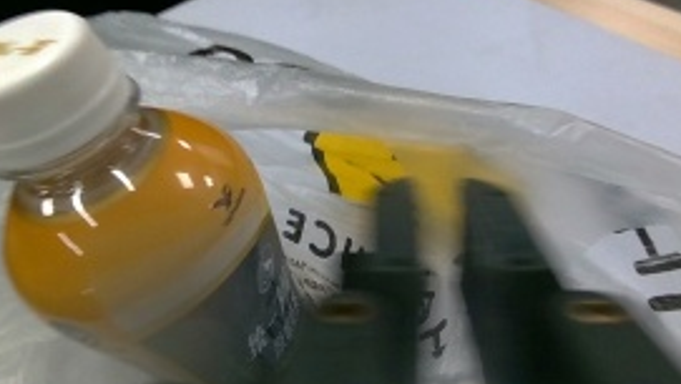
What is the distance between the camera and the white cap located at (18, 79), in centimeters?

9.7 centimeters

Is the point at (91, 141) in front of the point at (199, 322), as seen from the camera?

yes

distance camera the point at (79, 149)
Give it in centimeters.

10.5 centimeters

